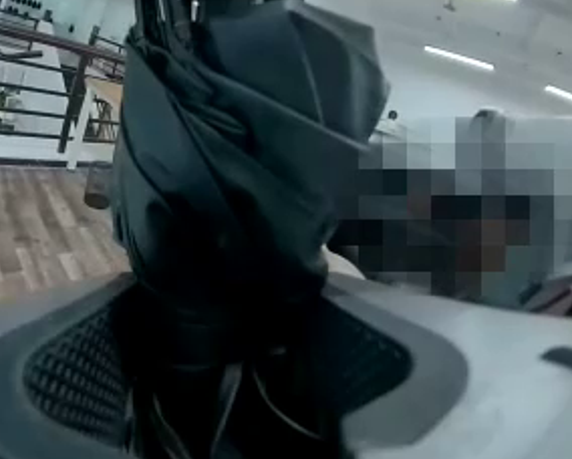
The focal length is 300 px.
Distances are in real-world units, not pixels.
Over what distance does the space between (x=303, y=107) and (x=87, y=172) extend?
2616mm

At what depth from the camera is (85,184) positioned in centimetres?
196.8

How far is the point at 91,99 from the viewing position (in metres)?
1.701

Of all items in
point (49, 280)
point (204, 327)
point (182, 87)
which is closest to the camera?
point (182, 87)

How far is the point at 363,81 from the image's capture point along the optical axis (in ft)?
0.229

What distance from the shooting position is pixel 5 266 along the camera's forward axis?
1.073m

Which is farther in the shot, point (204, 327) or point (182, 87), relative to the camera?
point (204, 327)

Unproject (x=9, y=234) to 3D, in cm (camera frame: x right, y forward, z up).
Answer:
(-139.2, 121.2, -14.1)

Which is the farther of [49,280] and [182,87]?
[49,280]

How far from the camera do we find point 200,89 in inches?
2.60

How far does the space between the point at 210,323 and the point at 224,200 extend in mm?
43

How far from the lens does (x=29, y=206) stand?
1449 mm

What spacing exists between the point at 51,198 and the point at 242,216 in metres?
2.152

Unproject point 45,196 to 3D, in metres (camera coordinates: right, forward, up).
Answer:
(-1.539, 1.600, 0.111)

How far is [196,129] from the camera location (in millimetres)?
68

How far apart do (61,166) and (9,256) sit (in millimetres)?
1142

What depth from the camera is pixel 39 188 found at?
1627 mm
